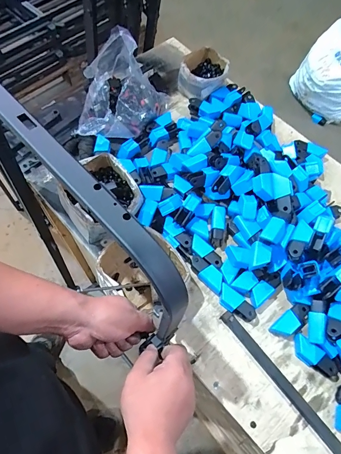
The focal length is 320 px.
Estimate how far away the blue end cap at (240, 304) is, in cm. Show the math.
Opposite edges: (221, 292), (255, 318)
Actual size ≈ 8.2 cm
Apparent size = √((255 − 221)² + (318 − 292)²) = 43 px
Distance from the camera = focal length × actual size ÷ apparent size = 320 × 8.2 ÷ 43 = 61.0 cm
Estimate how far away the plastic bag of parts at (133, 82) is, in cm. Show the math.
Opposite edges: (118, 26), (118, 138)
Actual size ≈ 26.5 cm
Apparent size = 138 − 26 = 112 px
Distance from the camera = focal length × actual size ÷ apparent size = 320 × 26.5 ÷ 112 = 75.7 cm
